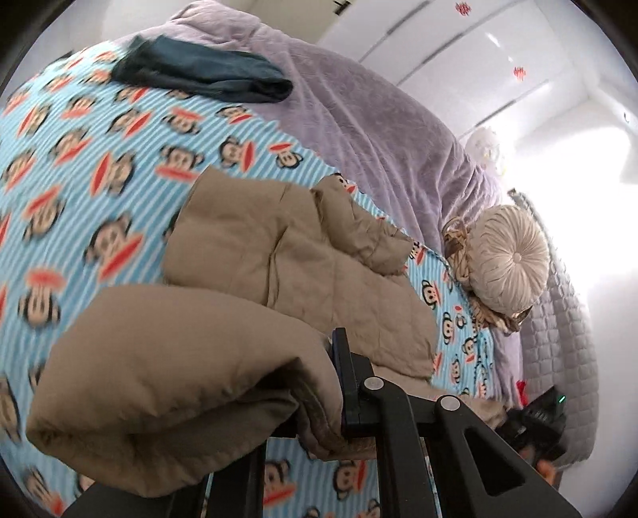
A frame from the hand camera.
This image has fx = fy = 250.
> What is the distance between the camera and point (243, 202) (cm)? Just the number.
30.6
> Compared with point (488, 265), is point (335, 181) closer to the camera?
yes
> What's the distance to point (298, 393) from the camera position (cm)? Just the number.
7.3
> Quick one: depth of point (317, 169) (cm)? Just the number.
50.5
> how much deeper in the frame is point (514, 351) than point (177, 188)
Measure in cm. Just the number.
49.1
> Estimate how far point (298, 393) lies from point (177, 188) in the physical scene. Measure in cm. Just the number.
33.5
